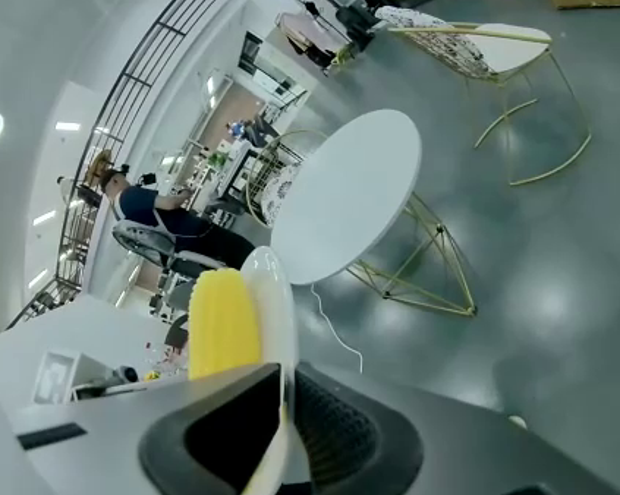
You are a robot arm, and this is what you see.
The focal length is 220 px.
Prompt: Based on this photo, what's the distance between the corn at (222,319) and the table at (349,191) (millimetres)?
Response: Around 409 millimeters.

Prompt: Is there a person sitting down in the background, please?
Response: Yes, there is.

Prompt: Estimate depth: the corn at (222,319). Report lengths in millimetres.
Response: Around 129 millimeters.

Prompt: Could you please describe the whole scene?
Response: This is a tilted, wide-angle view of a bright indoor space with a shiny grey-green floor. A gripper is at the bottom, next to a yellow corn-like object and a white dish, with a round white table on gold-coloured legs beyond them. A person sits on a chair in the background, near cluttered desks and a dark railing.

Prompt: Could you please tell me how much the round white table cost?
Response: Sorry, the photo can't show its price.

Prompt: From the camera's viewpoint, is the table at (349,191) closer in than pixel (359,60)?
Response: Yes.

